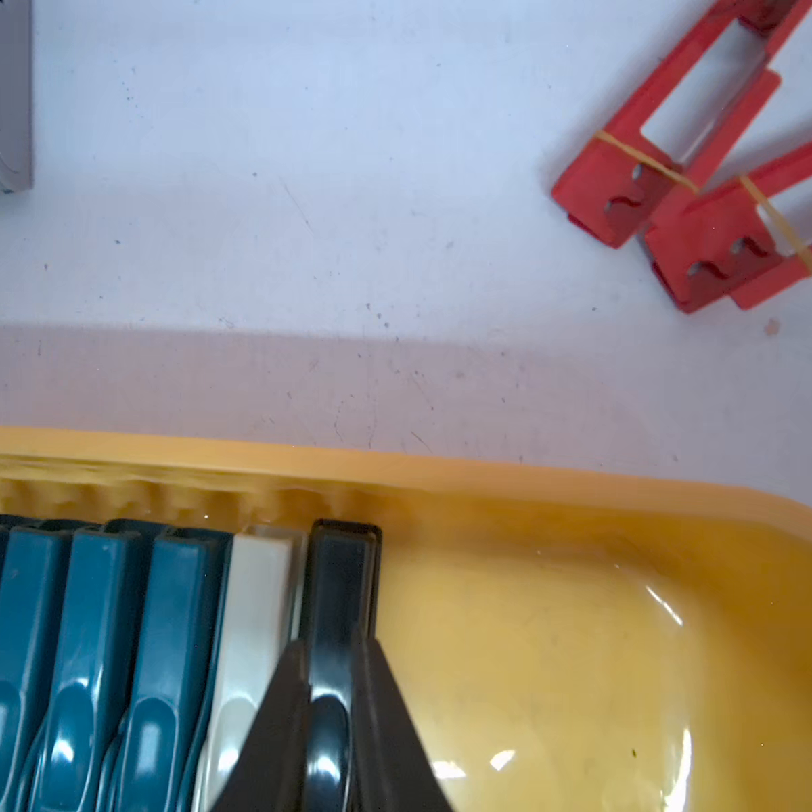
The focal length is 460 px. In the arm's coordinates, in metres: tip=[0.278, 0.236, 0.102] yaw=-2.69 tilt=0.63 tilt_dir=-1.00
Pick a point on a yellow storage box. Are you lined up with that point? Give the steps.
Yellow storage box: pixel (692, 508)
Where the gripper would land if lowered straight down: (370, 601)
Offset right in the picture ≈ 0.081 m
Offset up in the picture ≈ 0.031 m
Picture right, in the arm's axes = (cos(yaw), sin(yaw)) = (cos(-2.69), sin(-2.69)) = (-0.900, -0.436)
Picture up, in the arm's axes = (-sin(yaw), cos(yaw)) = (0.436, -0.900)
Move = offset right · picture right + offset up · picture up = 0.081 · (-0.900, -0.436) + 0.031 · (0.436, -0.900) = (-0.059, -0.063) m
Goal = tip + move = (0.278, 0.236) + (-0.059, -0.063) = (0.219, 0.173) m
Length of the move = √((-0.059)² + (-0.063)²) = 0.086 m
Lined up (within 0.02 m)? 0.086 ≥ 0.02, so no
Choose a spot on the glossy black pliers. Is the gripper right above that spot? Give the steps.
Glossy black pliers: pixel (340, 561)
Where the gripper would land if lowered straight down: (370, 601)
Offset right in the picture ≈ -0.010 m
Offset up in the picture ≈ 0.012 m
Picture right, in the arm's axes = (cos(yaw), sin(yaw)) = (cos(-2.69), sin(-2.69)) = (-0.900, -0.436)
Picture up, in the arm's axes = (-sin(yaw), cos(yaw)) = (0.436, -0.900)
Move = offset right · picture right + offset up · picture up = -0.010 · (-0.900, -0.436) + 0.012 · (0.436, -0.900) = (0.014, -0.006) m
Goal = tip + move = (0.278, 0.236) + (0.014, -0.006) = (0.292, 0.230) m
Length of the move = √(0.014² + (-0.006)²) = 0.015 m
Lined up (within 0.02 m)? 0.015 < 0.02, so yes
